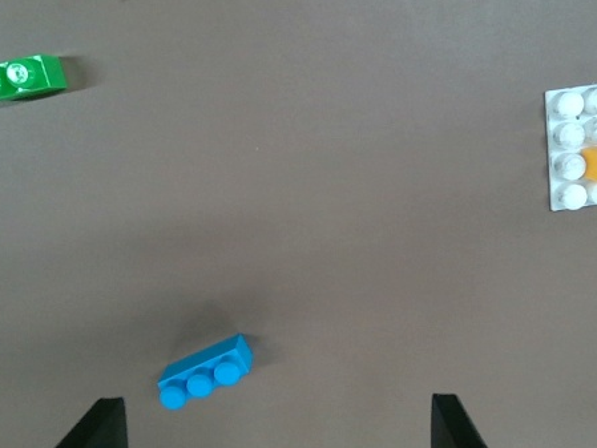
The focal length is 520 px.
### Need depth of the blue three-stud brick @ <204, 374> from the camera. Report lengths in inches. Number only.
21.3

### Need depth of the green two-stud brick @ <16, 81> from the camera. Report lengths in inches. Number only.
18.3

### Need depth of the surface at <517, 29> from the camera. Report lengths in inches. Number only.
19.8

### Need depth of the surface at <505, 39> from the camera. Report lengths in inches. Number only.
19.9

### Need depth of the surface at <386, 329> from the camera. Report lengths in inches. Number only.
22.8

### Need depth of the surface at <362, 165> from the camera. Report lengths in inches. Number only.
21.1

